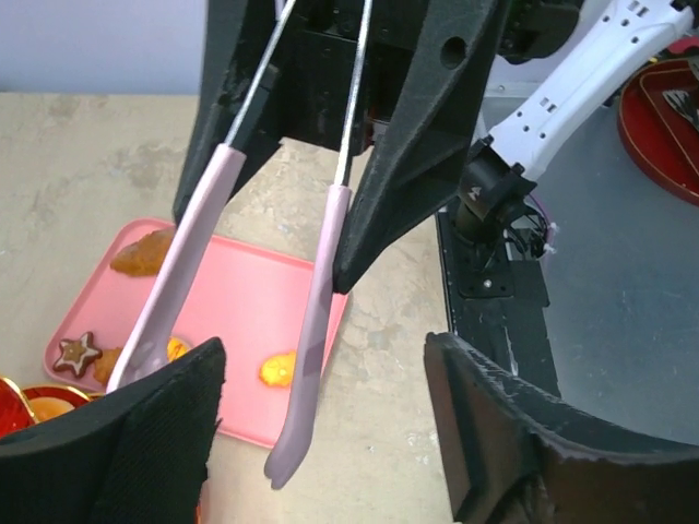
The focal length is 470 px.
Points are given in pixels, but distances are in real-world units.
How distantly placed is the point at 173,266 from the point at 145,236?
0.491 meters

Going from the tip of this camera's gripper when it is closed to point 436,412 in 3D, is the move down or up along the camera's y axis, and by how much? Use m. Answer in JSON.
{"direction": "down", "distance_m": 0.020}

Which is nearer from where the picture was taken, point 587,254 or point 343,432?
point 343,432

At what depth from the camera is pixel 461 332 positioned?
557mm

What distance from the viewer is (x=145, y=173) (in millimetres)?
662

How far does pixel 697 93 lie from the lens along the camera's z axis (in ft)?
2.394

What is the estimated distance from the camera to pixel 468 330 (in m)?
0.558

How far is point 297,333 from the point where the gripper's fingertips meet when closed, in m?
0.413

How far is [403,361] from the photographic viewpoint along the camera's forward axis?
21.36 inches

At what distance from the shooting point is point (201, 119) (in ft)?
0.523

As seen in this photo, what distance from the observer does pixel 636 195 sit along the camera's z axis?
662mm

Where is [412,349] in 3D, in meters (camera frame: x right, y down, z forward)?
(0.074, 0.103, 0.550)

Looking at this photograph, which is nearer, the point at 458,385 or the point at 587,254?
the point at 458,385

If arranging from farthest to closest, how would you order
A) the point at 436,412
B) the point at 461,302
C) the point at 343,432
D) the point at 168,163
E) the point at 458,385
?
the point at 168,163 > the point at 461,302 > the point at 343,432 > the point at 436,412 > the point at 458,385

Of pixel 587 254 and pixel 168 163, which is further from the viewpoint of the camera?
pixel 168 163

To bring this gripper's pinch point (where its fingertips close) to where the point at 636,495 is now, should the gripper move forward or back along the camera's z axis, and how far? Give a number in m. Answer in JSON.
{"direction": "back", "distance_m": 0.099}

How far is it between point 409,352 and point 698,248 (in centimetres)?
42.9

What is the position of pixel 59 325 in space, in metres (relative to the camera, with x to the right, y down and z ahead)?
(-0.335, 0.074, 0.542)

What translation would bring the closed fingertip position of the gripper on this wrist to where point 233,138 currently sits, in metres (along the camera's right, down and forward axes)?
(-0.036, -0.070, 0.017)

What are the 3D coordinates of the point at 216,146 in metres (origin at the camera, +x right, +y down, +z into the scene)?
(-0.045, -0.039, 0.161)

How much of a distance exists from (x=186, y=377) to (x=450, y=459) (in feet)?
0.238

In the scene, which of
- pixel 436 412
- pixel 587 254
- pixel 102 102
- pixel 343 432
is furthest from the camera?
pixel 102 102

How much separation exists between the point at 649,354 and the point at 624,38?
1.168ft

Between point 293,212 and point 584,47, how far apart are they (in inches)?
15.11

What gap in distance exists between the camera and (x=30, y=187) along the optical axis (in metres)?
0.644

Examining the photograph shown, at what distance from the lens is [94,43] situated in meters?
0.692

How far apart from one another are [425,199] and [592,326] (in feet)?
1.561
